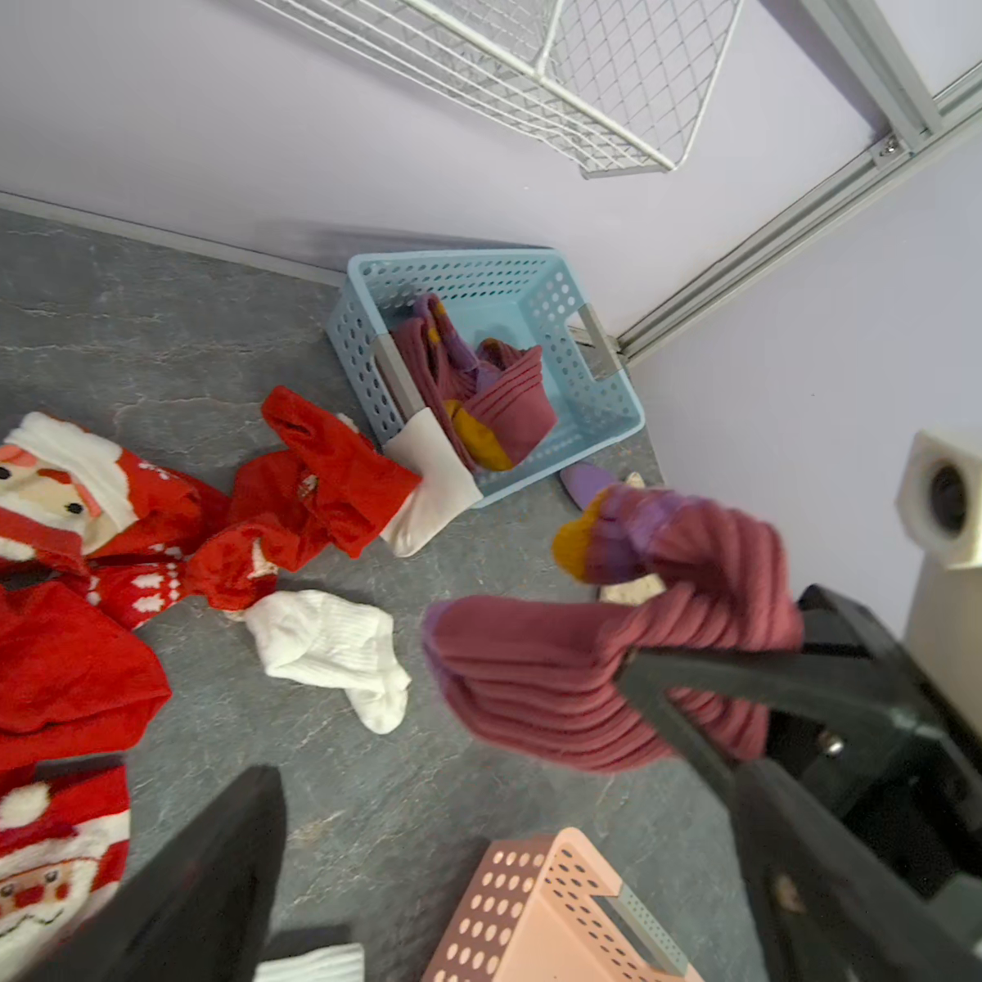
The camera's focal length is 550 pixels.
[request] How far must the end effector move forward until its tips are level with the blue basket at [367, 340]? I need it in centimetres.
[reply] around 38.6 centimetres
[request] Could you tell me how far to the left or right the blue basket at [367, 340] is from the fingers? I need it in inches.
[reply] left: 4.1 inches
